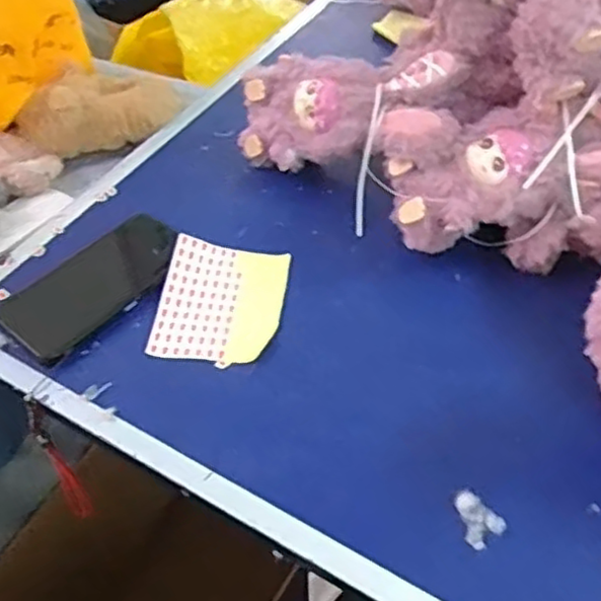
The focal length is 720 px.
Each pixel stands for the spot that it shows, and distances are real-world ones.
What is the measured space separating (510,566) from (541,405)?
0.127 metres

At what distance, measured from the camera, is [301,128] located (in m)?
0.657

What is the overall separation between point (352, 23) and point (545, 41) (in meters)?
0.404

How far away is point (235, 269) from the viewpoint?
614 millimetres

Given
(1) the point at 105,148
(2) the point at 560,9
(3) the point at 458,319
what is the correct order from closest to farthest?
(2) the point at 560,9 < (3) the point at 458,319 < (1) the point at 105,148

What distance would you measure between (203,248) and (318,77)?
7.52 inches

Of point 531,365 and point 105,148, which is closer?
point 531,365

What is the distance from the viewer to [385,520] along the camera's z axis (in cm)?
46.3

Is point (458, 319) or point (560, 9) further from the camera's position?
point (458, 319)

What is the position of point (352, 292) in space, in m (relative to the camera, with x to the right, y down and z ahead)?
(0.044, -0.007, 0.613)

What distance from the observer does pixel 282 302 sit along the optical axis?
58.9 centimetres

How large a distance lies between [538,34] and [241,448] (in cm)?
37.7

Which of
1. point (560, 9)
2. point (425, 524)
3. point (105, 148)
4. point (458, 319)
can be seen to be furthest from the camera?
point (105, 148)

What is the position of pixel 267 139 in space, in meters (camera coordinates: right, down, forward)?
(-0.032, -0.155, 0.687)

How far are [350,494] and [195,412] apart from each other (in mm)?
129

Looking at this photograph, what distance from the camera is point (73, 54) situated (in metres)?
0.776

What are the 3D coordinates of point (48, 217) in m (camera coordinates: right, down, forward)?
(-0.243, -0.080, 0.680)

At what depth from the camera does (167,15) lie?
1118 mm

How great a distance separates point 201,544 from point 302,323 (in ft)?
1.777

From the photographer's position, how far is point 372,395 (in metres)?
0.539

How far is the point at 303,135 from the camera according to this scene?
2.159 ft

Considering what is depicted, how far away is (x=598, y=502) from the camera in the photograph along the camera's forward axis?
1.537ft

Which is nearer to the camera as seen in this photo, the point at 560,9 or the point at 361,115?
the point at 560,9
